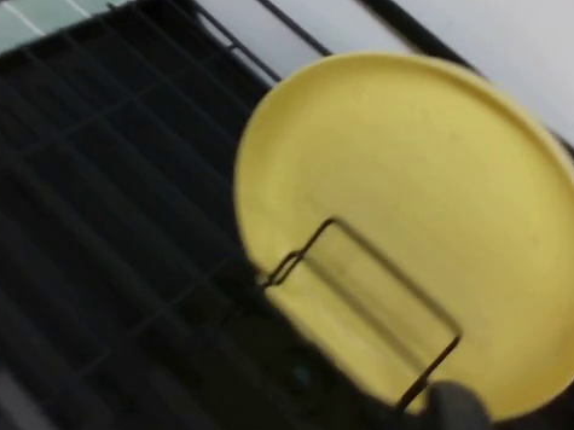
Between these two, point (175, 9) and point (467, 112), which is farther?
point (175, 9)

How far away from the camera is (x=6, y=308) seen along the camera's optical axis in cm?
37.6

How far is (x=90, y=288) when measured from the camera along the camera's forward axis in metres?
0.398

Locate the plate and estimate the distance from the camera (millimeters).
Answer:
(422, 209), 391 millimeters

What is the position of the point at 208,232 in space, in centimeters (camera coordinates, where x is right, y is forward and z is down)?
(-4.8, 44.5, 1.1)

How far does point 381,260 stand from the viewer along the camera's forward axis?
16.33 inches

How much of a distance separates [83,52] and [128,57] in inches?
1.20

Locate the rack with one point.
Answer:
(48, 209)

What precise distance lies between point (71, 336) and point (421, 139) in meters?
0.208

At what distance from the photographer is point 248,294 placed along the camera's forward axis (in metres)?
0.430

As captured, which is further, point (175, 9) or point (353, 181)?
point (175, 9)

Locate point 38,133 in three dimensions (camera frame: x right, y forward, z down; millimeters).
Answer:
(-153, 444, -50)

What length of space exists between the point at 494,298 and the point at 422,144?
0.289 feet

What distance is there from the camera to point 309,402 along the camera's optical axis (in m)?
0.404

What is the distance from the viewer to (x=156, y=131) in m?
0.476

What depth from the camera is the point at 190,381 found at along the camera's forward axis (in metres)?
0.387

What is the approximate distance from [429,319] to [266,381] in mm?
96

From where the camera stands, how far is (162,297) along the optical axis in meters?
0.410
